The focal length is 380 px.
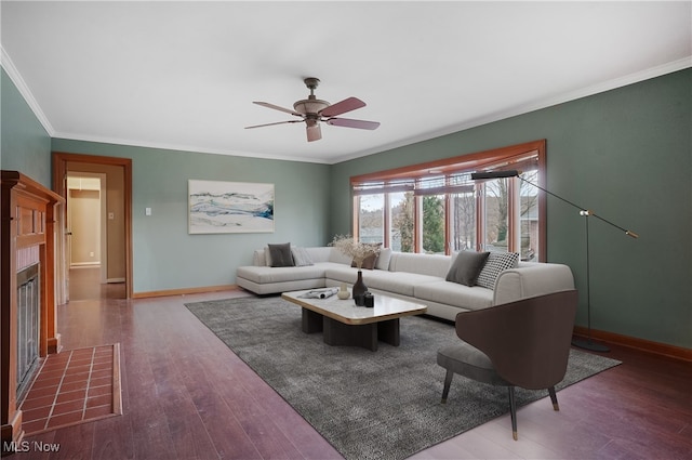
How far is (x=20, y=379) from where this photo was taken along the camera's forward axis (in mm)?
2527

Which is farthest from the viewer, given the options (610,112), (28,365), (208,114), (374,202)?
(374,202)

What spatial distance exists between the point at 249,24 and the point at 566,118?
3315 millimetres

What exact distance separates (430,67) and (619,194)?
2.16 m

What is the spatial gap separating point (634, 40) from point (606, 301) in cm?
232

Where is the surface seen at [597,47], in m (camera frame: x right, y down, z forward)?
(1.91, -1.39, 2.92)

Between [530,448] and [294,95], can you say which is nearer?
[530,448]

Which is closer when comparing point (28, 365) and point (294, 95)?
point (28, 365)

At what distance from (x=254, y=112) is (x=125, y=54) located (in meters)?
1.65

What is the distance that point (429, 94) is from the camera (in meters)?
3.98

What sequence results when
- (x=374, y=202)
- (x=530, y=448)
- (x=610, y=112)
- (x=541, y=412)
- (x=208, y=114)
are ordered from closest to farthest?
(x=530, y=448)
(x=541, y=412)
(x=610, y=112)
(x=208, y=114)
(x=374, y=202)

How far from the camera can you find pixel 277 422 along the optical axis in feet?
7.21

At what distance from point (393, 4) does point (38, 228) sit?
10.1ft

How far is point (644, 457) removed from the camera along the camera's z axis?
6.12 ft

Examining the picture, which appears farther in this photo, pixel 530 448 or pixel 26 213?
pixel 26 213

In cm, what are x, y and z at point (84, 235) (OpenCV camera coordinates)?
(-717, 15, 1054)

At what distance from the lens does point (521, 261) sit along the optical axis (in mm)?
4633

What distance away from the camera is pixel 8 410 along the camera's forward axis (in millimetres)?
1978

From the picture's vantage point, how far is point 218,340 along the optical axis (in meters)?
3.78

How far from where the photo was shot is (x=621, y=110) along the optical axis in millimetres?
3611

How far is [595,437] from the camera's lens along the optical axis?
203 centimetres

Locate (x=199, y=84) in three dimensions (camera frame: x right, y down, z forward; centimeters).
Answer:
(-139, -137, 363)

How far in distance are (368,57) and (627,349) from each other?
137 inches
